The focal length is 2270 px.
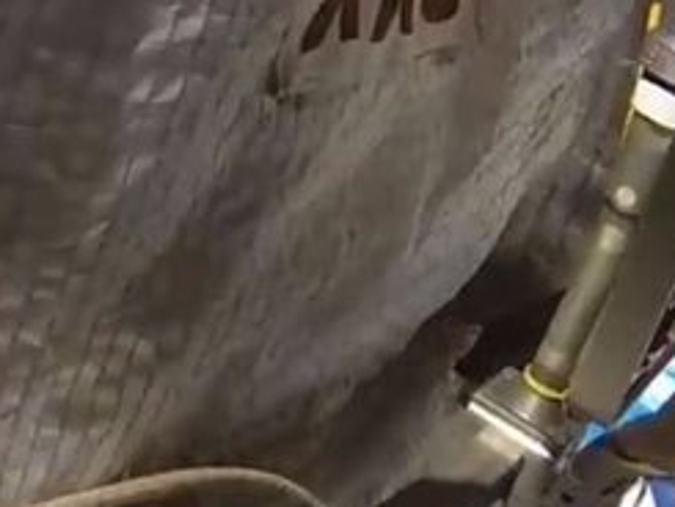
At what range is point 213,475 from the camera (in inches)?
27.3

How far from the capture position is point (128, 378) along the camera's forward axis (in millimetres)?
666

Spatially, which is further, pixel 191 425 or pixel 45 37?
pixel 191 425

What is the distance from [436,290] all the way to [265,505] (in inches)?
5.4

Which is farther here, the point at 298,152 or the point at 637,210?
the point at 637,210

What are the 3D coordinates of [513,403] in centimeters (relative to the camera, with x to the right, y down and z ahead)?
(6, 5, 82)

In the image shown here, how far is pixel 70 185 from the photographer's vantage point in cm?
60

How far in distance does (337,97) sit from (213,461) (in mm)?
138

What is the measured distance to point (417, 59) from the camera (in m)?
0.70

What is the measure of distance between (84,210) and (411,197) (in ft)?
0.58

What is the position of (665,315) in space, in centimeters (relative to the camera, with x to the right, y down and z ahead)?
(12, 2, 81)

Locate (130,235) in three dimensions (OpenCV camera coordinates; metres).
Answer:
(-0.06, 0.00, 0.63)

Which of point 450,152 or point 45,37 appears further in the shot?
point 450,152

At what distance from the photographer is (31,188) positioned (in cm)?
59

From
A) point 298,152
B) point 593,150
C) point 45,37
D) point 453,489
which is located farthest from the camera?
point 593,150

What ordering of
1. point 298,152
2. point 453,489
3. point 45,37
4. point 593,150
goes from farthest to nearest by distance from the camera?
1. point 593,150
2. point 453,489
3. point 298,152
4. point 45,37

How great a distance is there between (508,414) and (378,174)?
0.13m

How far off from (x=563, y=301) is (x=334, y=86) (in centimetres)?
20

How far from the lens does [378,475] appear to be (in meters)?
0.85

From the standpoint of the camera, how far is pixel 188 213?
64 centimetres

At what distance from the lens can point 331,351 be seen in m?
0.78

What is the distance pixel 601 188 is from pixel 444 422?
13 centimetres

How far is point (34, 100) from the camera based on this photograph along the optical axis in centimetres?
58
